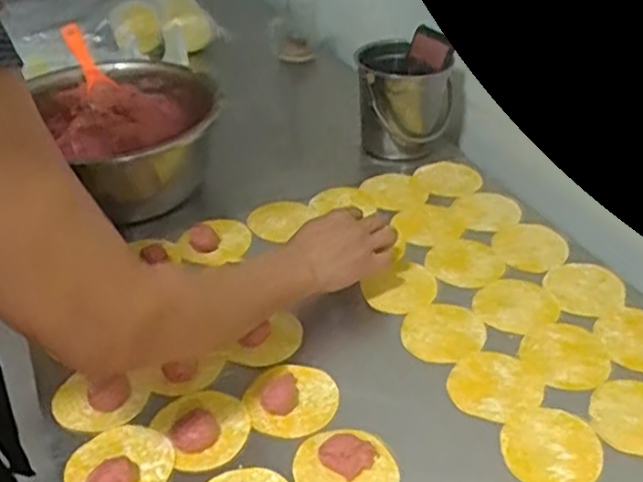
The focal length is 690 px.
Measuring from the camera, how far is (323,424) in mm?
607

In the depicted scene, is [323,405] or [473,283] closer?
[323,405]

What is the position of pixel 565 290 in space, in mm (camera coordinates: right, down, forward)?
(261, 53, 735)

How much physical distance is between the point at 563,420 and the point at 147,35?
0.910m

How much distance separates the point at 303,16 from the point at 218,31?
0.526ft

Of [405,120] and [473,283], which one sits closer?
[473,283]

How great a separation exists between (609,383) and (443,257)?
0.227 meters

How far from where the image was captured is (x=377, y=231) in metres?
0.705

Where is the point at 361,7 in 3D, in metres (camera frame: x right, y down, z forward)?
(0.071, -0.414, 1.221)

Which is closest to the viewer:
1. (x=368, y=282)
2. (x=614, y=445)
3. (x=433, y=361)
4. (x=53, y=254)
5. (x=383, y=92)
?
(x=53, y=254)

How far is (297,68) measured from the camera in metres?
1.222

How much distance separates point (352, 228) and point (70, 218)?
1.013 feet

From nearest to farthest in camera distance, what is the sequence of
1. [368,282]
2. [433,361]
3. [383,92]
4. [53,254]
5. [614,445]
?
[53,254]
[614,445]
[433,361]
[368,282]
[383,92]

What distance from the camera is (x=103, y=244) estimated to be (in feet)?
1.454

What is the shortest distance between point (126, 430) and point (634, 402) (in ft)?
1.472

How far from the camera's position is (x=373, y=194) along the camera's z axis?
0.876 m

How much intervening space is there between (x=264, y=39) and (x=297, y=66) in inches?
2.99

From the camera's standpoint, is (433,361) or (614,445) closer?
(614,445)

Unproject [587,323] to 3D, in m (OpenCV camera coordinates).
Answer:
(0.270, 0.084, 0.697)

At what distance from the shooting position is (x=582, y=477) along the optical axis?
559mm

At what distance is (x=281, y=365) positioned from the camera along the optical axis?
2.138 ft

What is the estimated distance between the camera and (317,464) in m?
0.567

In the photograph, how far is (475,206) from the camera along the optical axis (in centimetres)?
85.7
